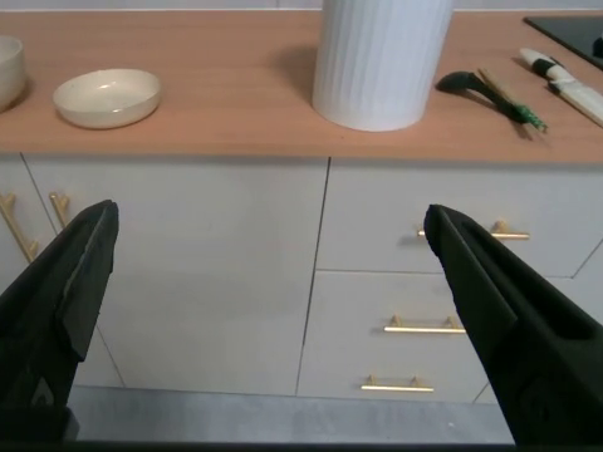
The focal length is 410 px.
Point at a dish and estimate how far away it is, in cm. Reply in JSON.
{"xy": [107, 97], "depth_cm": 51.8}
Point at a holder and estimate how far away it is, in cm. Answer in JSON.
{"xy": [380, 63], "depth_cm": 40.4}
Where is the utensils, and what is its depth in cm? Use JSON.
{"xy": [498, 97], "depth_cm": 48.8}
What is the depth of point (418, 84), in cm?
42.6
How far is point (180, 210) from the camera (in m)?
0.51
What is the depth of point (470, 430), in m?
0.87
